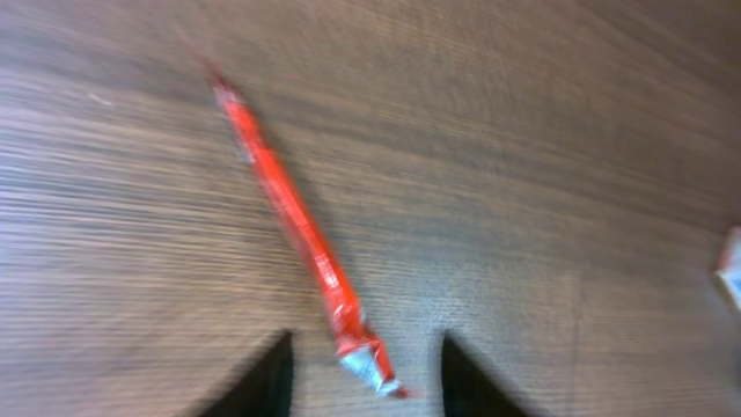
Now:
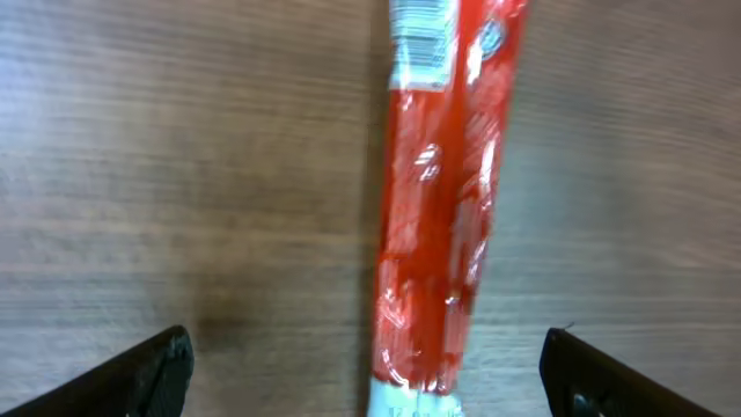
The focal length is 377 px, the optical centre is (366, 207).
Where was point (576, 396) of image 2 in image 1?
on the gripper
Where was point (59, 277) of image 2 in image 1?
out of view
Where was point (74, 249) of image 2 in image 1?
out of view
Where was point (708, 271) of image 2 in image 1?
out of view
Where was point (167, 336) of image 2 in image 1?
on the gripper
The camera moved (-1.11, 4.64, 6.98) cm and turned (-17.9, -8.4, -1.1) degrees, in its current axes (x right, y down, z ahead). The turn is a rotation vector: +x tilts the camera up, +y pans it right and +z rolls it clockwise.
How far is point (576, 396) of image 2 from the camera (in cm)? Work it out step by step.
Match in image 1: it moves with the camera, so can't triangulate
Estimated depth ~ 8.0 cm
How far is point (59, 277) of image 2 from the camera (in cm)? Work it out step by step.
Match in image 1: out of view, so can't triangulate
Estimated depth ~ 9.2 cm
